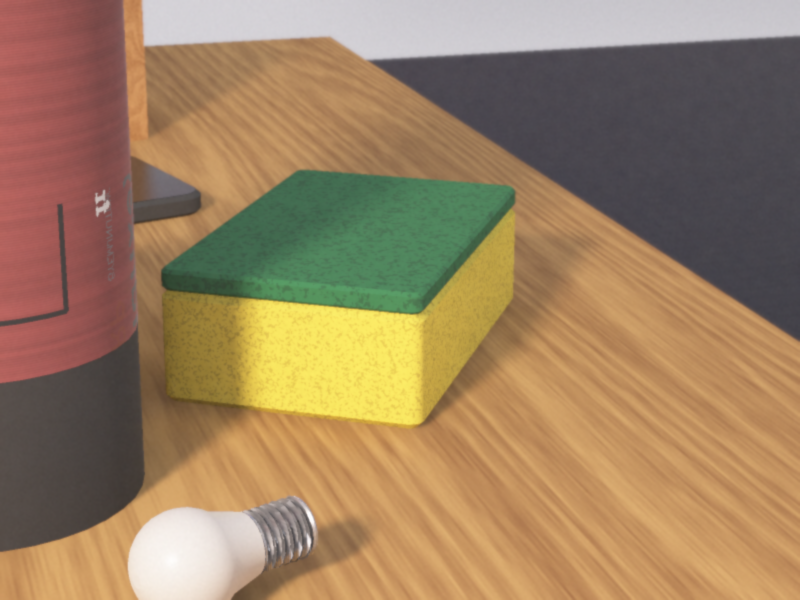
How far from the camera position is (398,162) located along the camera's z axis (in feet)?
2.376

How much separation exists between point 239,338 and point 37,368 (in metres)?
0.088

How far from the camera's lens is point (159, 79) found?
88.1 centimetres

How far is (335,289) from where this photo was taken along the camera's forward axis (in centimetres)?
45.0

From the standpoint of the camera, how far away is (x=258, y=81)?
2.879 ft

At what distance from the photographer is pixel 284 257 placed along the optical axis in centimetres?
47.3

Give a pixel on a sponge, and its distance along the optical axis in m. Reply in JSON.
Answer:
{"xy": [340, 297], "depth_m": 0.450}

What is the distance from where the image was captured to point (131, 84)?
74.9cm

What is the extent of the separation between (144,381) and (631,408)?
5.30 inches

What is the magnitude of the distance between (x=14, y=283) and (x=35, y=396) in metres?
0.027

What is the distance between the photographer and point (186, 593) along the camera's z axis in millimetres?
350

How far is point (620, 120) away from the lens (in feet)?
14.925

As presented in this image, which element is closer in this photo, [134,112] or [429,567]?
[429,567]

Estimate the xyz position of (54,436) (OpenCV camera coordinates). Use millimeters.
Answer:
(-76, 30, 389)

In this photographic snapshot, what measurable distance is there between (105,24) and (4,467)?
0.325 feet

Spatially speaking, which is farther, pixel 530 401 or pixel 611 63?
pixel 611 63

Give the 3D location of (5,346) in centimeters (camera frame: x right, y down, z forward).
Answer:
(-8.5, 1.0, 37.7)

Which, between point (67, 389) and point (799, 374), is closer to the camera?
point (67, 389)
